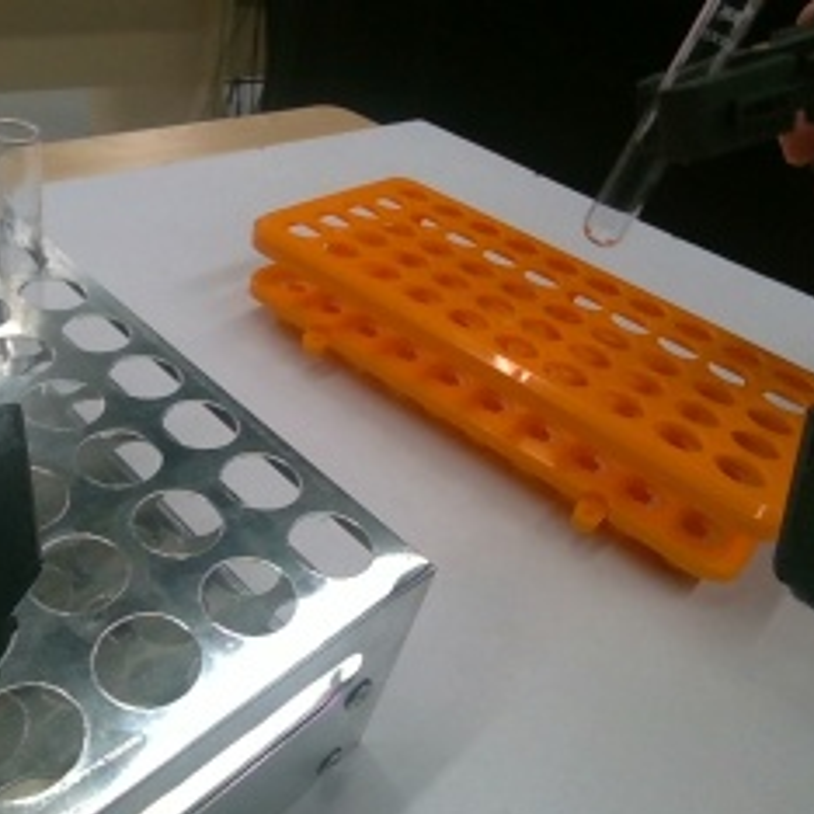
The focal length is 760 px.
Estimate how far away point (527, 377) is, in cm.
28.2
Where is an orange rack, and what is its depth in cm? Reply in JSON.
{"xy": [631, 405], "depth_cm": 28.2}
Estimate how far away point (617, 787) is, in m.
0.211
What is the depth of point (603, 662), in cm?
24.5
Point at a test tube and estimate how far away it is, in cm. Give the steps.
Location: (12, 133)
Endpoints: (11, 119), (16, 272)
Span in the image = √((16 − 11)² + (272 − 119)²) = 153 px
Real span ≈ 4.4 cm
Distance = focal length × real span ÷ span in the image = 760 × 4.4 ÷ 153 = 21.9 cm
